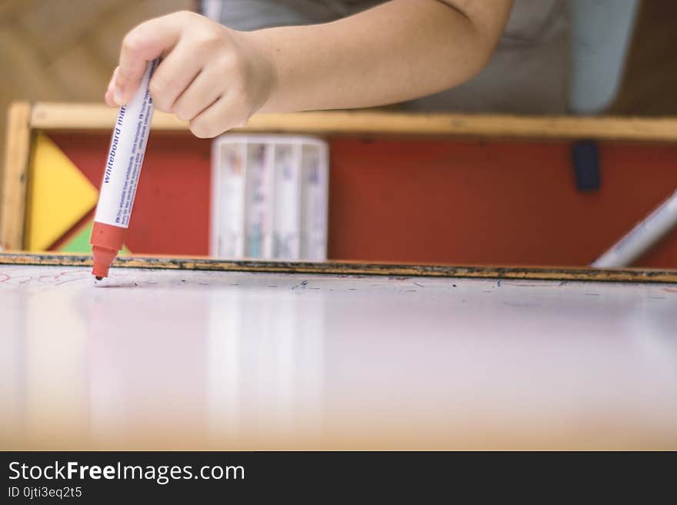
### How far from the camera would you say the yellow triangle shape at (x=55, y=194) is?
Options: 669 mm | 466 mm
669 mm

### Is the whiteboard marker at (x=121, y=175) located more distant from the camera compared to the surface at (x=636, y=179)?
Options: Yes | No
No

### Need depth of the surface at (x=186, y=63) from the camera.
Options: 310 mm | 195 mm
310 mm

### How far into the scene is the surface at (x=676, y=84), counting from the camera?
Options: 1503 mm | 3208 mm | 704 mm
704 mm

### How far does the camera sit from the surface at (x=117, y=13)?
Options: 759 mm | 2472 mm | 1125 mm | 1668 mm
759 mm

### How far is it from the whiteboard marker at (x=121, y=175) over to the yellow triangle shape at (x=55, y=194)?
Options: 571 mm | 371 mm | 878 mm | 241 mm
371 mm

